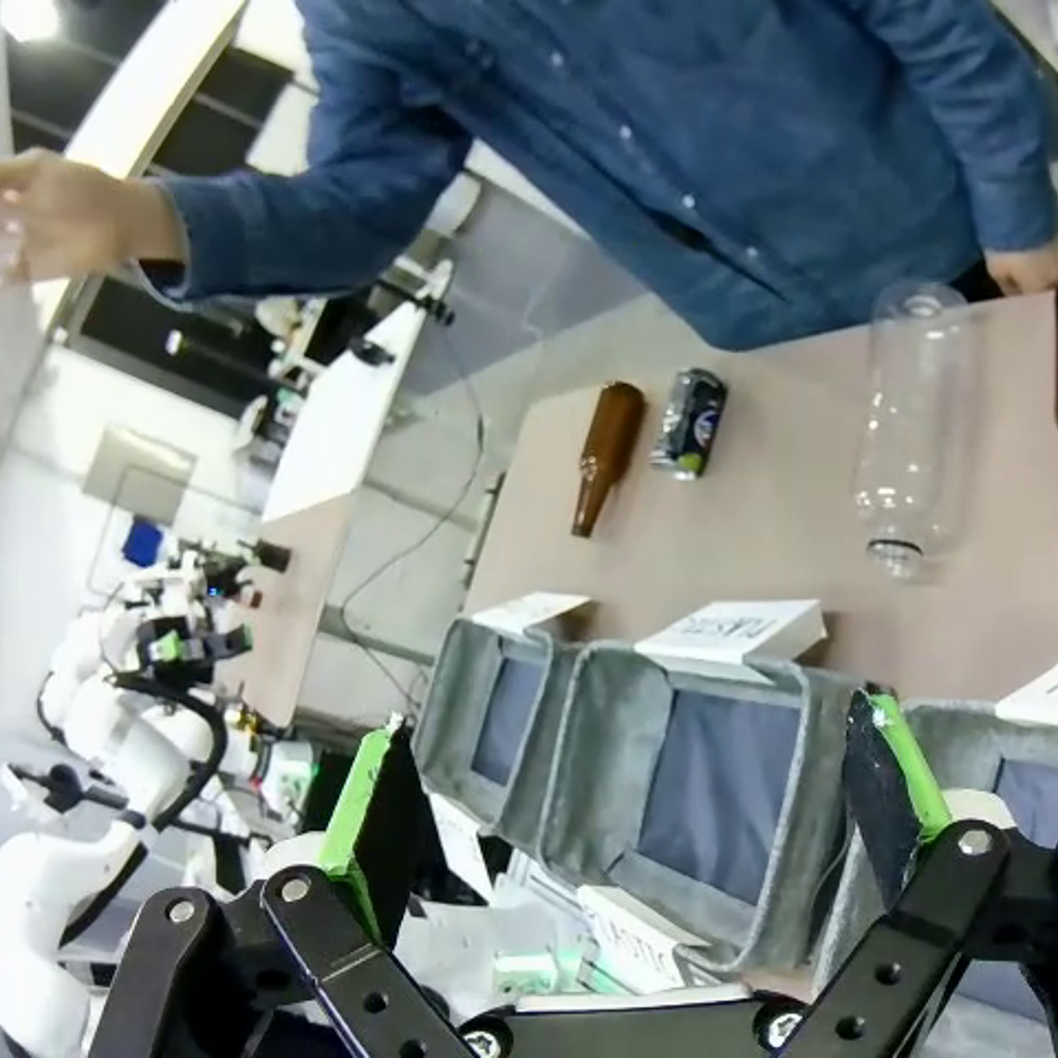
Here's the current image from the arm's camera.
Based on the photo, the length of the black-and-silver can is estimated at 115 mm.
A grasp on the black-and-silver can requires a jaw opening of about 56 mm.
